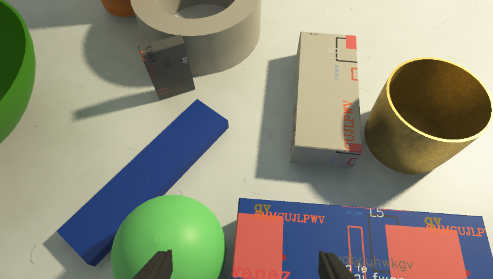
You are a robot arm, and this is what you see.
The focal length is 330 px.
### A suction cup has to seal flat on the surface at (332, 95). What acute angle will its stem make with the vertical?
0 degrees

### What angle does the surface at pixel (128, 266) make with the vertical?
54 degrees

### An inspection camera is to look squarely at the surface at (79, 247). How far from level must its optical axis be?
90 degrees

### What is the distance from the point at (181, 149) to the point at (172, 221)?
88 millimetres

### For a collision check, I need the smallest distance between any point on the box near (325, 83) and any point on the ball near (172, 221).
74 millimetres

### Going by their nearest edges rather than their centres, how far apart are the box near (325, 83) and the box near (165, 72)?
88 millimetres

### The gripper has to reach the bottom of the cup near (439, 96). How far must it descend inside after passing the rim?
54 millimetres

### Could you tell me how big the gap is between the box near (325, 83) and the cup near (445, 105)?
10 millimetres

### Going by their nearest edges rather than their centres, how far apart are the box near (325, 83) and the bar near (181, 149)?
52 millimetres

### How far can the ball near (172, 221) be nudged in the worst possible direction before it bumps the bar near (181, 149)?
15 millimetres

